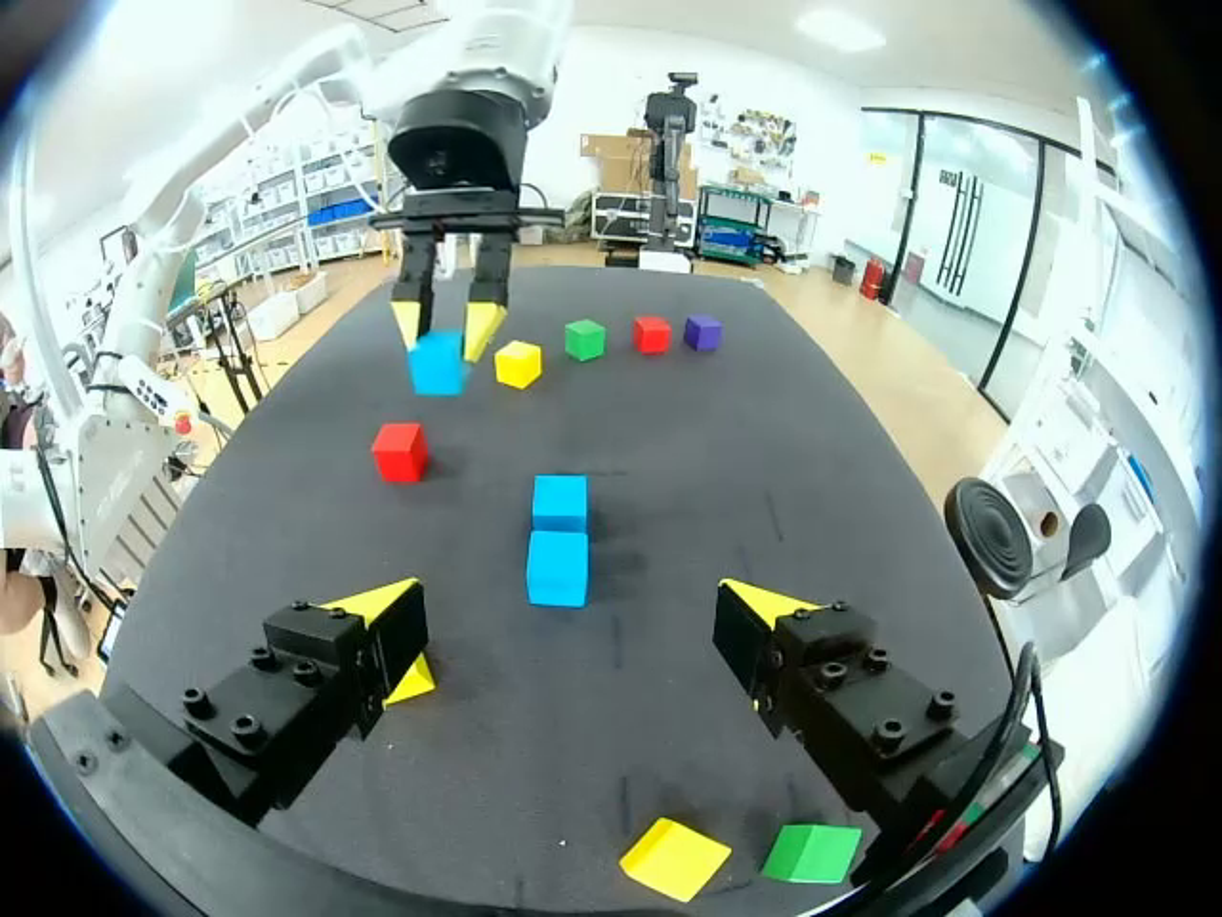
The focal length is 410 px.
Is the blue cube located at (558,558) more than 1.6 cm wide, edge to edge? Reply YES or NO.
Answer: YES.
Give an estimate of the distance between the blue cube located at (558,558) and the yellow cube located at (520,362). No need to be exact.
Answer: It's about 20 cm.
